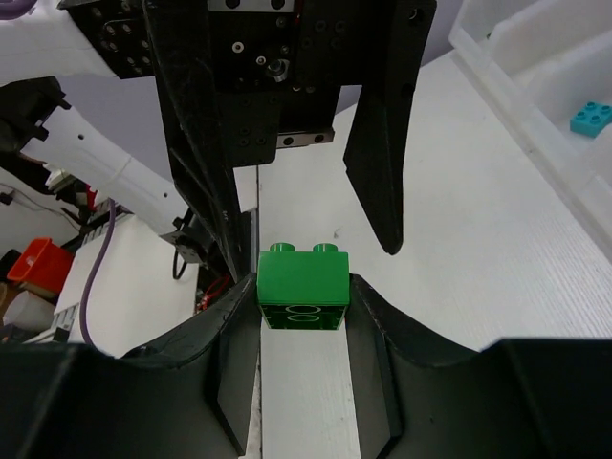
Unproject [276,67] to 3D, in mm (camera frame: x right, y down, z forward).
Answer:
(-12, -78, 181)

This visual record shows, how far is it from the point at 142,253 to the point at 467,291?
2.221 ft

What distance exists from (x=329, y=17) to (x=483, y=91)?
1.581ft

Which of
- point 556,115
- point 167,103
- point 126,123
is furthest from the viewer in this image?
point 126,123

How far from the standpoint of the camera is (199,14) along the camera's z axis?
0.139m

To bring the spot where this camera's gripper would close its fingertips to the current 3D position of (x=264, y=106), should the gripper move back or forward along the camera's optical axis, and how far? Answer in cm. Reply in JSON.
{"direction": "forward", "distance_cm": 4.4}

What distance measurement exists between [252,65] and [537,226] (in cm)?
37.2

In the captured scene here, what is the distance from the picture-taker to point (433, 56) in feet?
2.256

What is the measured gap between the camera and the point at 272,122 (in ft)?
0.659

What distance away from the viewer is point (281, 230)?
62.8 cm

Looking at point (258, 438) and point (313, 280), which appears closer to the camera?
point (313, 280)

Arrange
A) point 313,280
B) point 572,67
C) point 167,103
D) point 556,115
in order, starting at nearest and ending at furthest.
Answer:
point 313,280 < point 167,103 < point 572,67 < point 556,115

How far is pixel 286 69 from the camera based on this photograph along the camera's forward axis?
0.603ft

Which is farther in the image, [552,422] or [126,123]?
[126,123]

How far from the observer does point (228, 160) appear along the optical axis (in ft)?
0.540

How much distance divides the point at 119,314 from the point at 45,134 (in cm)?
44.8

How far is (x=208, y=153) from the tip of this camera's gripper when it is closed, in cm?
6.6

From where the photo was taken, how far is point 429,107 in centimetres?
60.2

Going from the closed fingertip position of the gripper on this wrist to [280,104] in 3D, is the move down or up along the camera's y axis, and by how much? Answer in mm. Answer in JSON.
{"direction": "up", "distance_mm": 85}

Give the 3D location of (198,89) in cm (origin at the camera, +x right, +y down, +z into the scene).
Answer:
(-4.2, -5.6, 15.2)

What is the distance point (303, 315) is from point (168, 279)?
63.7 centimetres

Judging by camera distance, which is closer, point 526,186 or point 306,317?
point 306,317

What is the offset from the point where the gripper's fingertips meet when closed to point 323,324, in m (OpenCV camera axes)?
(0.008, 0.019, 0.005)

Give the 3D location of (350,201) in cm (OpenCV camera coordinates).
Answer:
(7.3, -4.1, 58.1)

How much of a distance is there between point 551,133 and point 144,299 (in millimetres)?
701

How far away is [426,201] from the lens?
506 millimetres

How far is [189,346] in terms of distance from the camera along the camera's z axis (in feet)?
0.253
